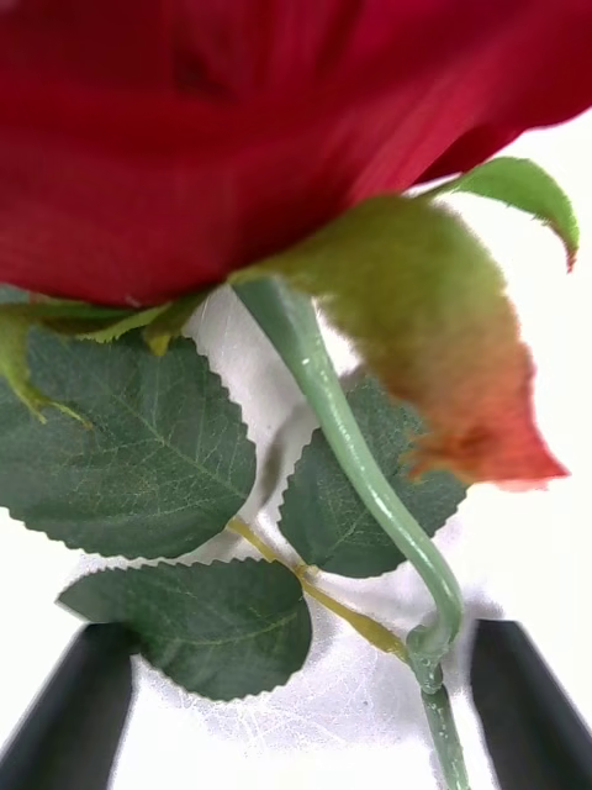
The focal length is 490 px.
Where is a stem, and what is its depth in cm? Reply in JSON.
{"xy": [373, 632], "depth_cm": 10.4}
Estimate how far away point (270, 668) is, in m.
0.099
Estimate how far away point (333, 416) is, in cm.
8.9
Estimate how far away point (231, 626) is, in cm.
9.7
